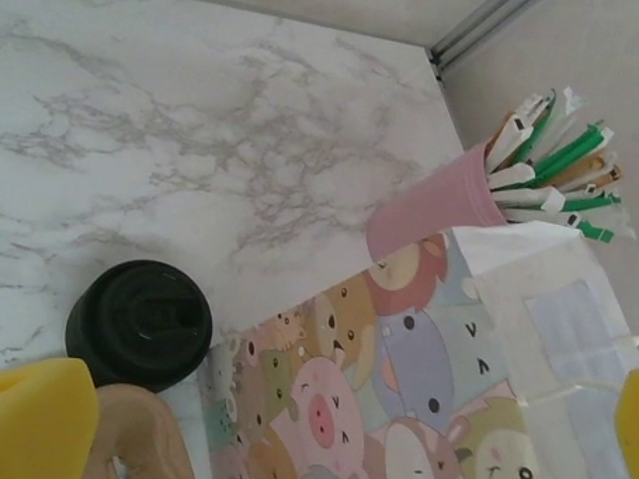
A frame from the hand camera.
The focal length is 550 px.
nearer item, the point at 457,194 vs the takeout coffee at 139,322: takeout coffee at 139,322
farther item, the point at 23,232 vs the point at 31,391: point at 23,232
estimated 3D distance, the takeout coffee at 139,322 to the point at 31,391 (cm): 29.0
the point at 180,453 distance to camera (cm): 34.5
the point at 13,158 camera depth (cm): 40.2
